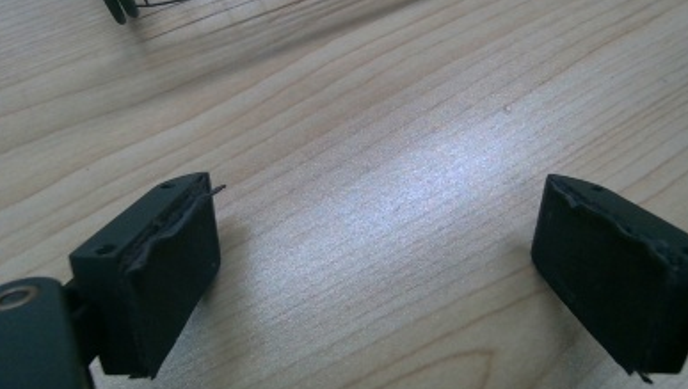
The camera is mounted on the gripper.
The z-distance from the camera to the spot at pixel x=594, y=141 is 12 cm.
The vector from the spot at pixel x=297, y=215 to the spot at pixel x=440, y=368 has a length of 5 cm.
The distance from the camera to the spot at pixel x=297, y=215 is 11 cm.
